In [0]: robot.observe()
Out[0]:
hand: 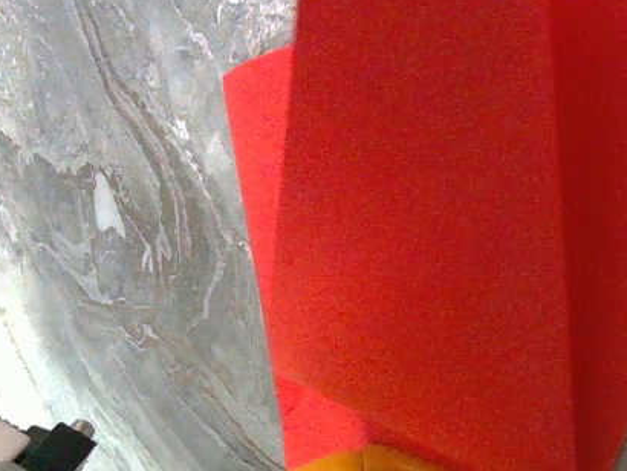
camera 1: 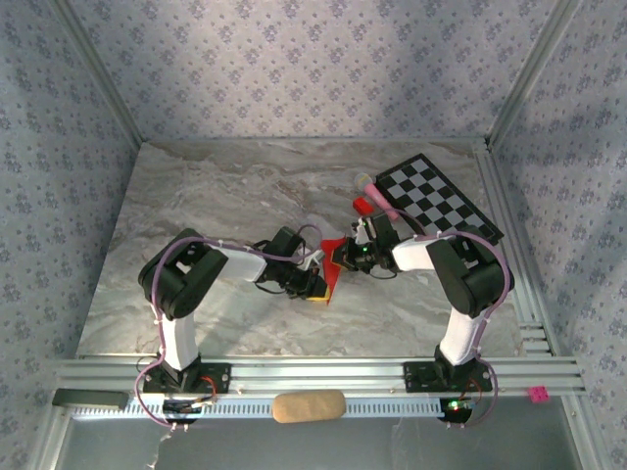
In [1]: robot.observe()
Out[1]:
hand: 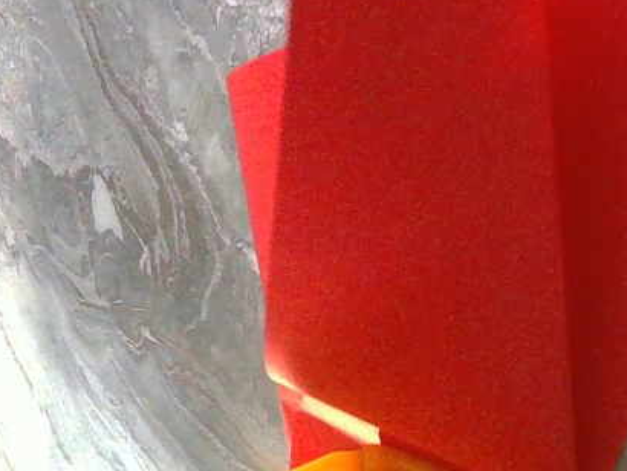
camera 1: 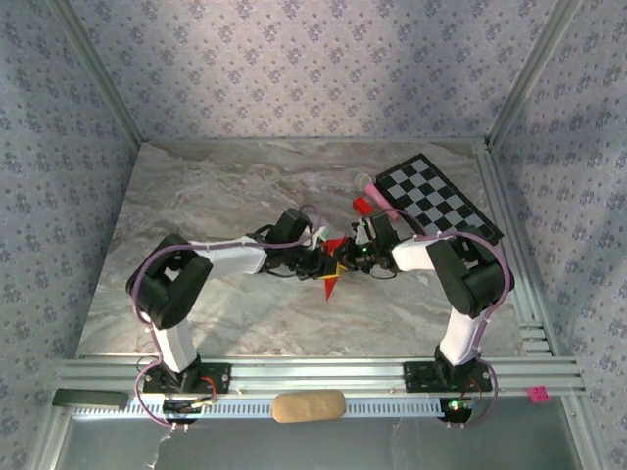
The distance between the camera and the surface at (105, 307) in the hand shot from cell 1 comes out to 190 mm.
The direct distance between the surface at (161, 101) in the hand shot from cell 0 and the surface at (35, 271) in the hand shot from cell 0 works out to 162 mm.
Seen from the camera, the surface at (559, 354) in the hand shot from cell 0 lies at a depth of 60 mm.
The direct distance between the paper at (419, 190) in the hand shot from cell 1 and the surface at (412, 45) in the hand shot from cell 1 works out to 17 mm.
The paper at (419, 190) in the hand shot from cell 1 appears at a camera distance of 71 mm.
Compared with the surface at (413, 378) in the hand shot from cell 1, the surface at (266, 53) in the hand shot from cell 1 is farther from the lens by 20 mm.
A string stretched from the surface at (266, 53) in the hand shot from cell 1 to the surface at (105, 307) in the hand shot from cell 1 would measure 120 mm.
